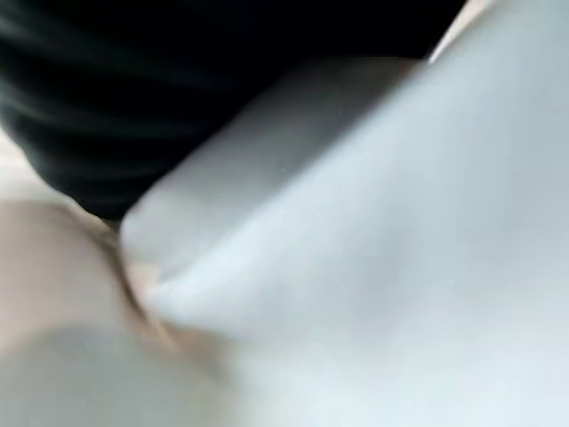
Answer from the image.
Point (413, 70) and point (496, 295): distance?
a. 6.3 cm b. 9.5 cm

a. 6.3 cm

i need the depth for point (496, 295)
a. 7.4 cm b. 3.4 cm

a. 7.4 cm

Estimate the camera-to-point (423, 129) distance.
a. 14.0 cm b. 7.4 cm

b. 7.4 cm

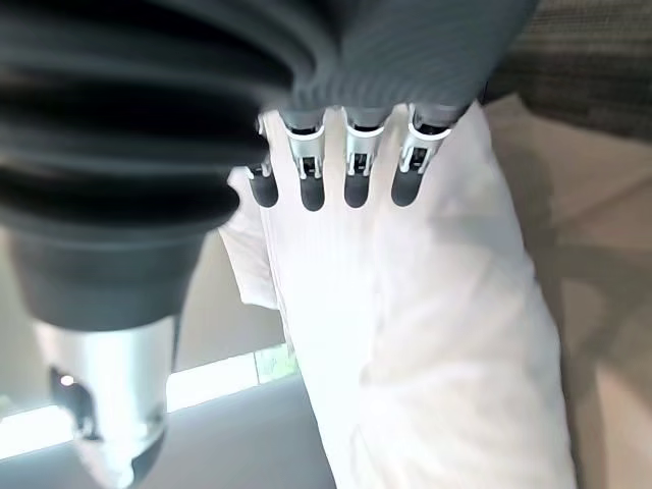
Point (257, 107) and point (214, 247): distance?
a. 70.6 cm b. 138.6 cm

b. 138.6 cm

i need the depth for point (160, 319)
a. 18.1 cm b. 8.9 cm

b. 8.9 cm

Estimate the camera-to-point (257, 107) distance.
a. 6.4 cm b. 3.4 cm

a. 6.4 cm

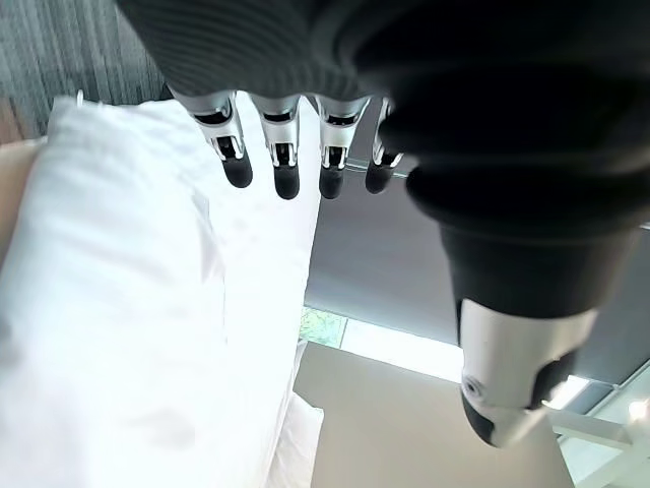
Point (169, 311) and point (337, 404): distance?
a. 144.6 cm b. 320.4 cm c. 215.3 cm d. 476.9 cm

a. 144.6 cm

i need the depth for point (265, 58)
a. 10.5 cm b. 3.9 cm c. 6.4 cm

c. 6.4 cm

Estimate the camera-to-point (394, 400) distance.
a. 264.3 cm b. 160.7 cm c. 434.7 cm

b. 160.7 cm

